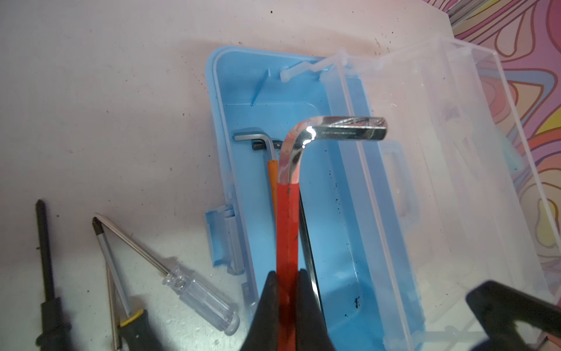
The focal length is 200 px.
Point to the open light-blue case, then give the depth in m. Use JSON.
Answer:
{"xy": [337, 194], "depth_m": 0.252}

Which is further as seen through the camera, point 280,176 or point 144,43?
point 144,43

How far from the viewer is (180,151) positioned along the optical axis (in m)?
0.188

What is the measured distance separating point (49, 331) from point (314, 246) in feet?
0.700

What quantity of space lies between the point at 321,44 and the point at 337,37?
0.041m

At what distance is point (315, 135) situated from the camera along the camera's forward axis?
0.089 m

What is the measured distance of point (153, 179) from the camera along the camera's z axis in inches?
6.88

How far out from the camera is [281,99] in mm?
234

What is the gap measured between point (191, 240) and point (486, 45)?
77.3 cm

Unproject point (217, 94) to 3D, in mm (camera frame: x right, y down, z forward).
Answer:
(-45, -52, 138)

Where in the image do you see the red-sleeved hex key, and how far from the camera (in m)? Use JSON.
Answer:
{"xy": [287, 218], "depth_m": 0.088}

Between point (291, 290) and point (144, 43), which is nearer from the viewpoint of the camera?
point (291, 290)

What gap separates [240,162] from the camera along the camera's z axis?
0.207 metres

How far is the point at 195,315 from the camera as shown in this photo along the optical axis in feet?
0.556

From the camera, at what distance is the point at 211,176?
0.195 meters

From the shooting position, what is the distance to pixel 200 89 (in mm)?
207

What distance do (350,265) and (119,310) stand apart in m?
0.227

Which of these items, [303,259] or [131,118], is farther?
[303,259]

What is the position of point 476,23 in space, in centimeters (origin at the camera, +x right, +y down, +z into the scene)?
(50.9, -36.5, 51.3)
